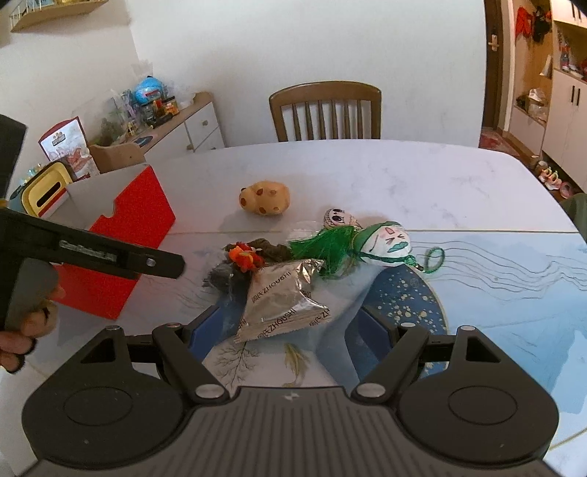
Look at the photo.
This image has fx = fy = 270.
Is the spot at (279,25) at a shallower depth than the spot at (442,129)?
Yes.
quick q: the spot at (139,139) farther from cam than the spot at (190,241)?
Yes.
Please tell me the depth of the spot at (453,261) as seen from the camera. Tell me briefly.
About 11.2 in.
